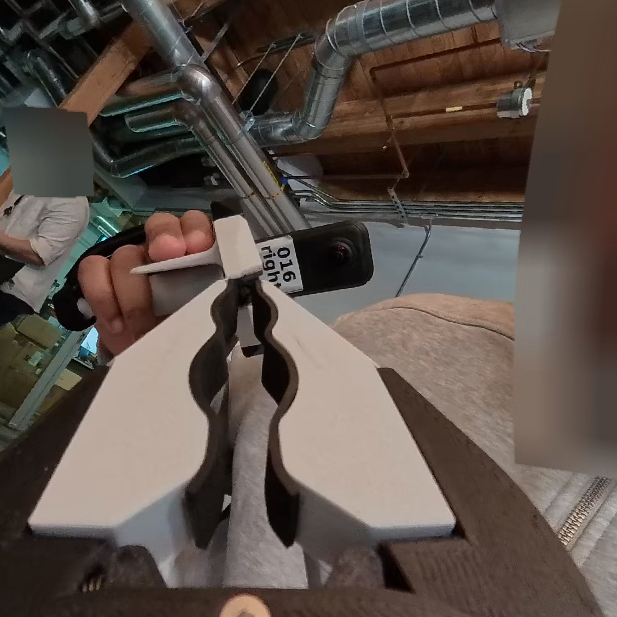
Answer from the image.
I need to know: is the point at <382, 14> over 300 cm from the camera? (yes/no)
no
